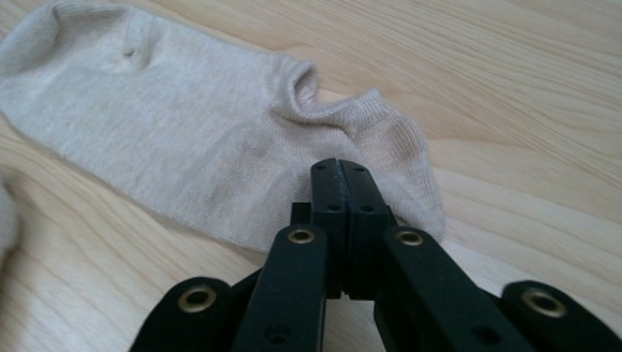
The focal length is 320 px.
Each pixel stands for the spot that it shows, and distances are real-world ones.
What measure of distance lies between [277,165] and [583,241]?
11.2 cm

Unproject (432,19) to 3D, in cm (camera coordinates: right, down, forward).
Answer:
(6.5, -8.3, 16.7)

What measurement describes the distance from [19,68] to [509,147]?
0.19 metres

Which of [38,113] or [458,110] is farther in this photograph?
[458,110]

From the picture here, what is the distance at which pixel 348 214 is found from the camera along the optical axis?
80 millimetres

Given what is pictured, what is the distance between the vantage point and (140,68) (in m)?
0.13

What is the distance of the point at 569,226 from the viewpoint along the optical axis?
0.380ft

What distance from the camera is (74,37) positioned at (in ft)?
0.42

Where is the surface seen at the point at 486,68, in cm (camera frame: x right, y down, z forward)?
(8.5, -5.3, 15.3)

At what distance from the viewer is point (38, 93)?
113 mm

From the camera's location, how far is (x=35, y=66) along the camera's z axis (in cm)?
11.8

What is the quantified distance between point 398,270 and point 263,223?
0.04 metres

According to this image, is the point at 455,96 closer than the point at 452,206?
No

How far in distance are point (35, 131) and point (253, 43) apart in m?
0.09

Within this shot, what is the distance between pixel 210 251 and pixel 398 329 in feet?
0.20

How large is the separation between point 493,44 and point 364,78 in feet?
0.25

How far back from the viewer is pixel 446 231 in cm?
10.9

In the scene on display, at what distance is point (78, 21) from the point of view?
127 mm

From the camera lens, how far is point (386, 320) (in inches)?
2.83

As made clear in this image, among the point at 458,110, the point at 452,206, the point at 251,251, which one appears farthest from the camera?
the point at 458,110

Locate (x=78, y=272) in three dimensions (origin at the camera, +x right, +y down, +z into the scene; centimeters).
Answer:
(-7.2, 3.0, 9.8)

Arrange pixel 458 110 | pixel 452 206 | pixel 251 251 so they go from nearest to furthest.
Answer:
pixel 251 251
pixel 452 206
pixel 458 110

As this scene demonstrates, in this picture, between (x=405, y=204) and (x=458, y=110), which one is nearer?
(x=405, y=204)
